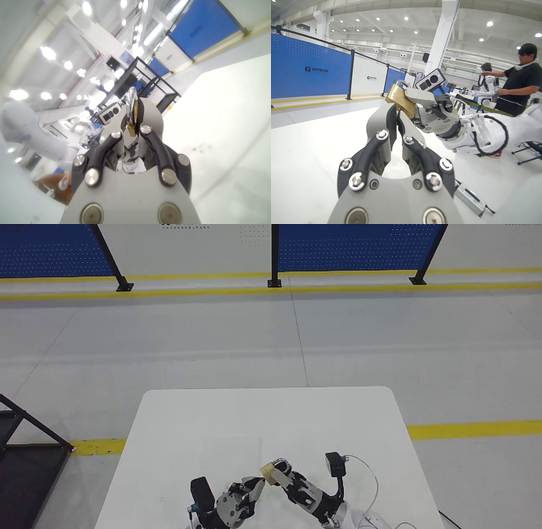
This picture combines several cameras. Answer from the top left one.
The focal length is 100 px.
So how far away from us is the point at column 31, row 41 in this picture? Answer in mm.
about 1805 millimeters
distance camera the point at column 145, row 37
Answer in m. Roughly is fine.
about 4.73 meters
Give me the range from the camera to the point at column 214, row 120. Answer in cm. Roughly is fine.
about 31 centimeters
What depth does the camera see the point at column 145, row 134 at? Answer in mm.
about 88 millimeters
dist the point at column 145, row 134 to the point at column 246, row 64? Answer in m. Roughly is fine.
about 0.51 meters
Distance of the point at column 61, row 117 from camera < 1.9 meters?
no
